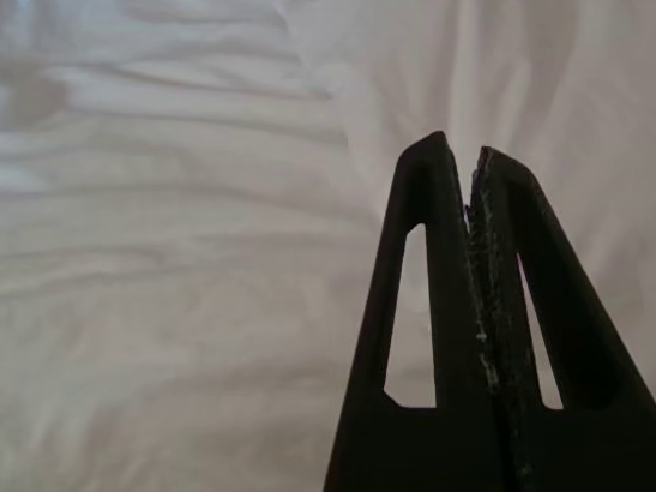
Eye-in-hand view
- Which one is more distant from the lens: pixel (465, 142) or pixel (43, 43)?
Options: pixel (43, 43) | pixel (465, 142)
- pixel (43, 43)
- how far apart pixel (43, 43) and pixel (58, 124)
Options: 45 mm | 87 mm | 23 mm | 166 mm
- 166 mm
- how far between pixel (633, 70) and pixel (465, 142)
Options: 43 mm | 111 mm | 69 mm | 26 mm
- 111 mm
